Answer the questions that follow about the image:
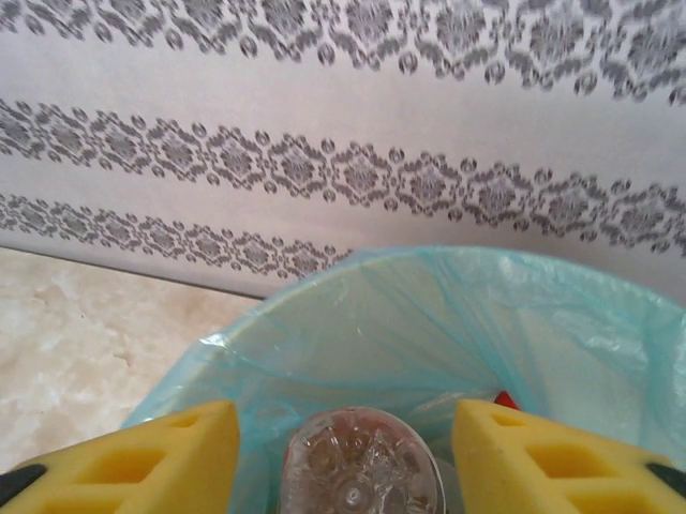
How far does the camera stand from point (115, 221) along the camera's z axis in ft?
1.648

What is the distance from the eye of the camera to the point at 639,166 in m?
0.315

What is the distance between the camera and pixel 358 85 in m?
0.315

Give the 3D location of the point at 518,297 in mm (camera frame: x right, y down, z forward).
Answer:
(82, 17, 197)

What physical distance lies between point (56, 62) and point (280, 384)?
0.358 metres

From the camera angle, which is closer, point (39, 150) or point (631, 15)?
point (631, 15)

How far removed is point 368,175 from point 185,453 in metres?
0.330

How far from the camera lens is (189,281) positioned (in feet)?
1.823

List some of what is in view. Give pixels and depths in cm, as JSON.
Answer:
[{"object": "liner", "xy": [429, 311], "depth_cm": 20.2}]

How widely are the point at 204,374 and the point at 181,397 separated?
1.1 cm

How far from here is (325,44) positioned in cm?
29.7

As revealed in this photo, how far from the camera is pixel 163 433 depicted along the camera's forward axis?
0.074m

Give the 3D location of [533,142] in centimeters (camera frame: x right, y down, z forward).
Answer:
(14.5, -9.1, 32.0)

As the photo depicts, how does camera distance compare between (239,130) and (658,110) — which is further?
(239,130)

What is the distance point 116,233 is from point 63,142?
13.0 cm

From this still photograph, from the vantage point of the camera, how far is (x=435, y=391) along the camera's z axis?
0.232 m

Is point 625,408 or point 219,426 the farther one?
point 625,408

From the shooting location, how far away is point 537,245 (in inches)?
15.56
